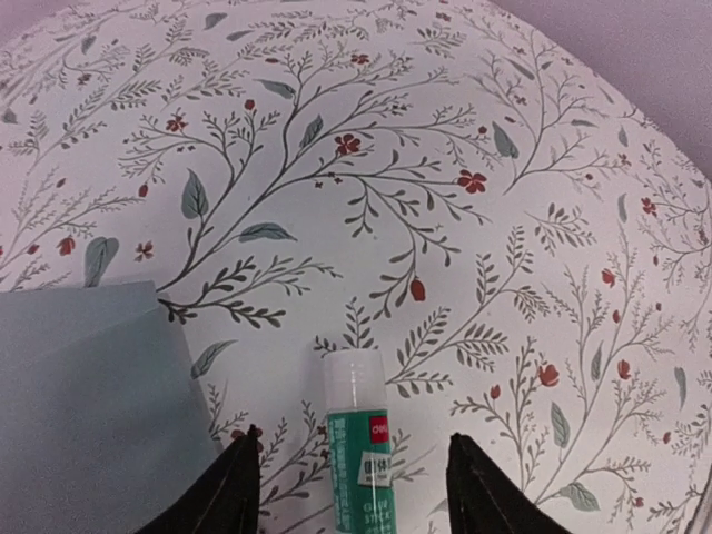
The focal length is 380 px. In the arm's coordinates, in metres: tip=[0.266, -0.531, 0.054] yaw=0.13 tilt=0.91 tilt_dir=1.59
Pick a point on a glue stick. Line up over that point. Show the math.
Glue stick: pixel (363, 473)
Going straight down, the gripper lands at: (340, 450)
Gap right in the picture ≈ 0.008 m
Gap up in the picture ≈ -0.008 m
Picture right, in the arm's axes = (cos(yaw), sin(yaw)) = (cos(0.13), sin(0.13)) = (0.992, 0.130)
Picture up, in the arm's axes = (-sin(yaw), cos(yaw)) = (-0.130, 0.992)
Move = gap right · picture right + gap up · picture up = 0.008 · (0.992, 0.130) + (-0.008) · (-0.130, 0.992) = (0.009, -0.007) m
Goal = tip + move = (0.266, -0.531) + (0.009, -0.007) = (0.275, -0.538) m
Length of the move = √(0.009² + (-0.007)²) = 0.011 m
Lined up to begin with (within 0.02 m)? 0.011 < 0.02, so yes
